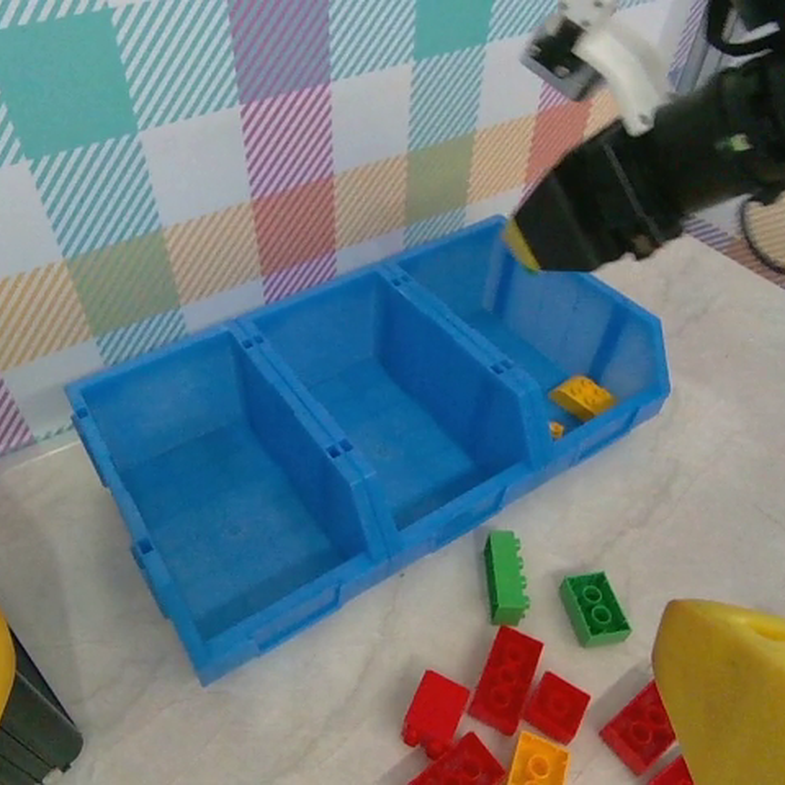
Query: In a left-to-right scan of the image, is the green lego at pixel [599, 620] met before or after the midpoint?
Result: after
Query: A puck slides from the green lego at pixel [599, 620] horizontally toward the left border of the image. Will it go over the image's central vertical line?
Result: yes
